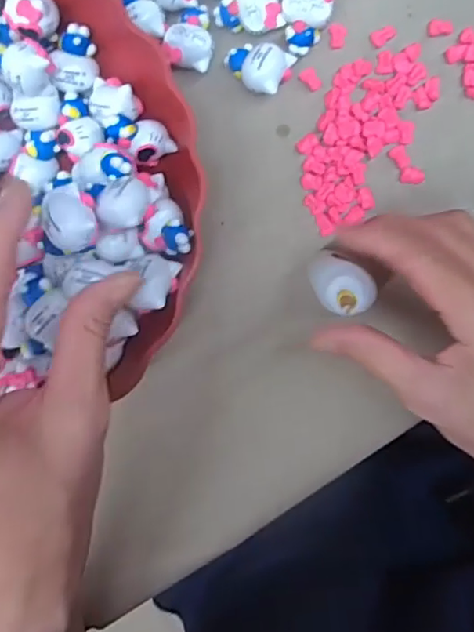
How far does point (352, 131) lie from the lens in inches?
11.06

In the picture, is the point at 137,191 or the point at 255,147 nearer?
the point at 137,191

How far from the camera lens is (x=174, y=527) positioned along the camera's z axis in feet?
1.123

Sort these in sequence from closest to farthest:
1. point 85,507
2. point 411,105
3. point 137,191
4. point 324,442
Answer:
point 85,507 → point 137,191 → point 411,105 → point 324,442

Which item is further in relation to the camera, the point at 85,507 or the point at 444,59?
the point at 444,59

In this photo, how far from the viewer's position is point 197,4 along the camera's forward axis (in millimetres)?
277

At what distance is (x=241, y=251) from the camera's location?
30.9 centimetres

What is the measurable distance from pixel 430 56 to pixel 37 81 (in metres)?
0.197

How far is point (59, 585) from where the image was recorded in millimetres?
223

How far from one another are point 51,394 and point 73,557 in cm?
5.7

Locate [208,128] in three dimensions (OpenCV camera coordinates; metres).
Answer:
(-0.015, -0.100, 0.297)

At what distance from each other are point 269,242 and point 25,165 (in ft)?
0.425

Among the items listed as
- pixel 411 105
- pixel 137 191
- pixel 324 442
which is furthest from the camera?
pixel 324 442

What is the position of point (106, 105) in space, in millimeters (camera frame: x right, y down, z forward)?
(-65, -105, 278)

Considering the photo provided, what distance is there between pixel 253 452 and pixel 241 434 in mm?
11

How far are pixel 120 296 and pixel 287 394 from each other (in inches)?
5.13

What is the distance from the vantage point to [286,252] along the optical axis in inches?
12.08

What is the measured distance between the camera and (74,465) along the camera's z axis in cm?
21.0

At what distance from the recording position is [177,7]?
273 mm

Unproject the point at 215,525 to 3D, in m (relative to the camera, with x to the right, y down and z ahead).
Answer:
(-0.010, 0.109, 0.339)

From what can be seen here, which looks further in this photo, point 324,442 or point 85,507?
point 324,442

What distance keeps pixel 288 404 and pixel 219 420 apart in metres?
0.039

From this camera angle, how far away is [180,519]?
13.45 inches
